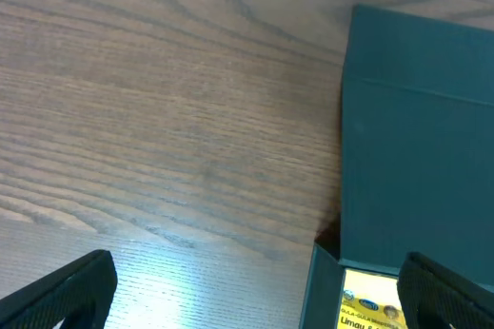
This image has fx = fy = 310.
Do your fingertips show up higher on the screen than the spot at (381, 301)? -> Yes.
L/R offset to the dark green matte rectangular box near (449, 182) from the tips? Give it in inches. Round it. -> Estimate: 7 in to the right.
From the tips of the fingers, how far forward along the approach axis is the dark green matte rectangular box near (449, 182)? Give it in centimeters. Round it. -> I'd say 15 cm.
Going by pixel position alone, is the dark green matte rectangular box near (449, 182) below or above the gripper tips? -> In the frame, the dark green matte rectangular box near (449, 182) is above the gripper tips.
